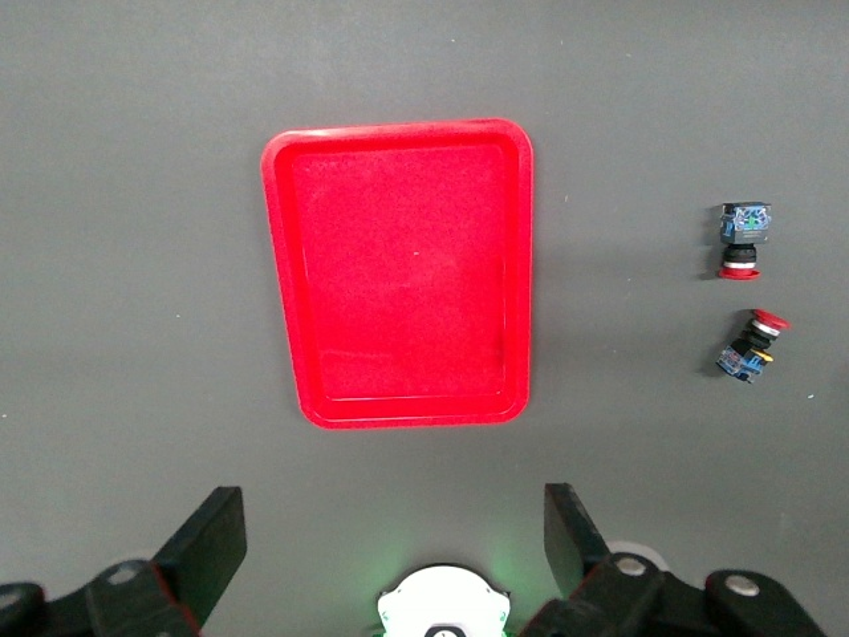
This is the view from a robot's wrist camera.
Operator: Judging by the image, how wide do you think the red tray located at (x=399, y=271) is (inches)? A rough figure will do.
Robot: 11
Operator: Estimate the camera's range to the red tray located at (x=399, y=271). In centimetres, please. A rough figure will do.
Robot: 56
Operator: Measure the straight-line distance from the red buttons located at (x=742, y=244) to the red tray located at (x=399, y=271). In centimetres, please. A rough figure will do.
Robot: 36
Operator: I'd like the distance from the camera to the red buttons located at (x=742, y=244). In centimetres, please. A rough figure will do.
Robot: 53
